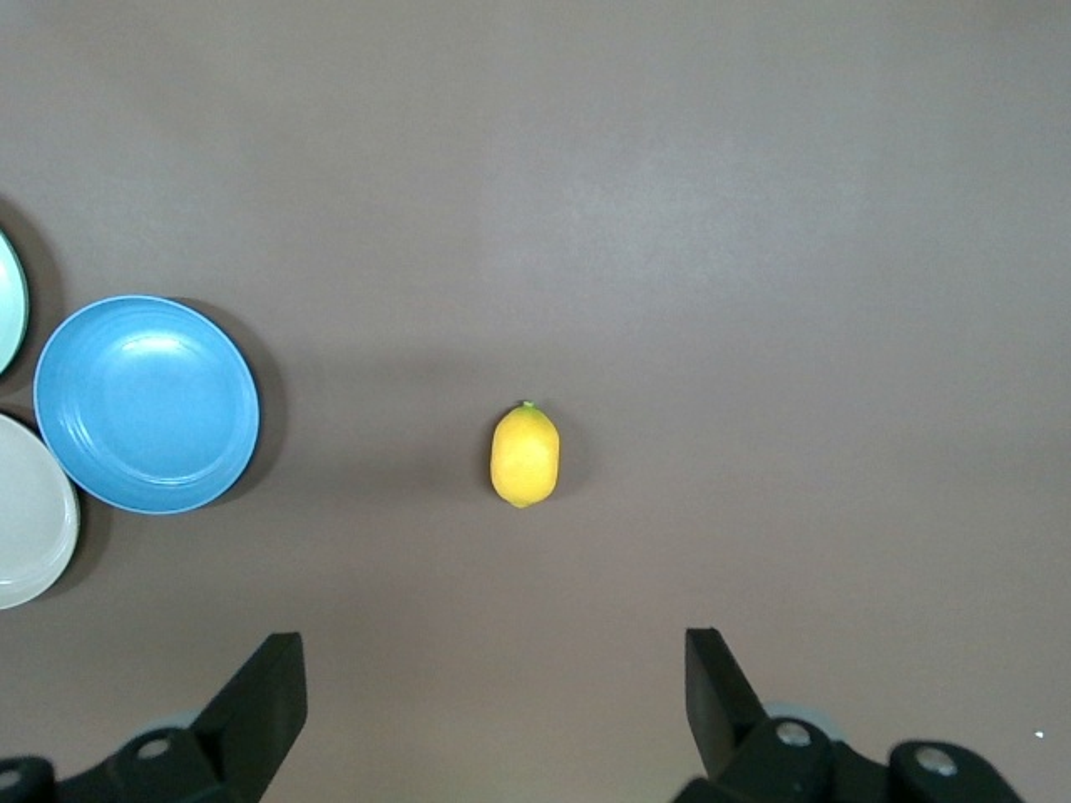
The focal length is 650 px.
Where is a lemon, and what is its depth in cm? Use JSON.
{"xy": [526, 435], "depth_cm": 54.8}
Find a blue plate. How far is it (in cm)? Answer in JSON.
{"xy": [146, 405], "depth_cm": 59.6}
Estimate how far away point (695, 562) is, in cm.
63.3
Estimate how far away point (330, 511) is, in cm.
62.5
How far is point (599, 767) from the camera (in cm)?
67.7
